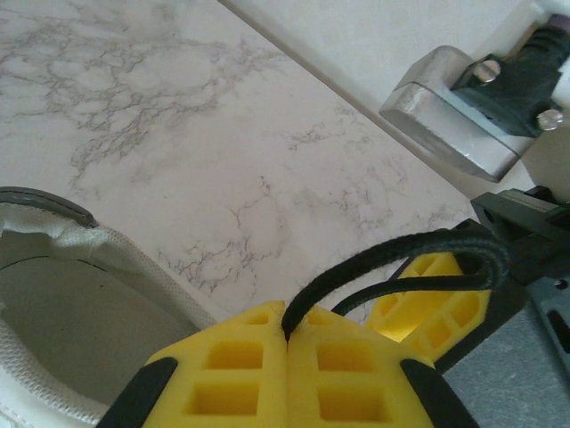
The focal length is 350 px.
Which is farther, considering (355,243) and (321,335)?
(355,243)

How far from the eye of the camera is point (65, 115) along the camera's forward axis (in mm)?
231

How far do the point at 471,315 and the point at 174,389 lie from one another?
89 millimetres

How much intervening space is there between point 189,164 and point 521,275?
21.9 cm

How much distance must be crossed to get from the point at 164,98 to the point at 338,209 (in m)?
0.180

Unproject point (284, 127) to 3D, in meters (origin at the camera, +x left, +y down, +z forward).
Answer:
(-0.001, -0.089, 0.365)

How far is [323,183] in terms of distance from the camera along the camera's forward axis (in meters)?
0.333

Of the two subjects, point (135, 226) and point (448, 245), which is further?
point (135, 226)

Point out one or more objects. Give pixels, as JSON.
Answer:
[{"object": "black lace", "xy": [383, 257]}]

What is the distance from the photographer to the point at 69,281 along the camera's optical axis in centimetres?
15.8

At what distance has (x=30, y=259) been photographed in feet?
0.506

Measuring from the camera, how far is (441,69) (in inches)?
3.82

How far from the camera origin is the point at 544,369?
93 millimetres

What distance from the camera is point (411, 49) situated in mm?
484

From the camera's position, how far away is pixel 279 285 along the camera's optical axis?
229 millimetres

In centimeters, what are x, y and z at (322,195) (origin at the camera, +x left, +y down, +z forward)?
(-3.6, -1.5, 31.9)

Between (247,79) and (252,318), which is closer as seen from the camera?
(252,318)

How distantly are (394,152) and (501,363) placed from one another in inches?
15.75
